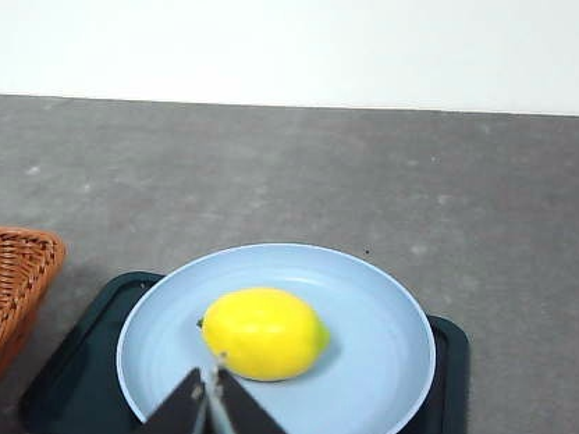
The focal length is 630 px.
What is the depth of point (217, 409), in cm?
10.9
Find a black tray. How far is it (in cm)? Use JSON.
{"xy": [74, 405], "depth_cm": 39.9}
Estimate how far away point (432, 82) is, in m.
0.70
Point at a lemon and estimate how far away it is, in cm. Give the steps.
Position in the image: (269, 335)
Opposite edges: (226, 294), (302, 370)
Size in the image = sqrt((302 - 226)^2 + (370 - 294)^2) = 107 px
Physical size ≈ 6.5 cm
Depth = focal length * physical size / size in the image = 630 * 6.5 / 107 = 38.3 cm
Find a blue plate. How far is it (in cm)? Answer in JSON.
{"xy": [365, 387], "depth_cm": 38.3}
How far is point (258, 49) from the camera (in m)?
0.74
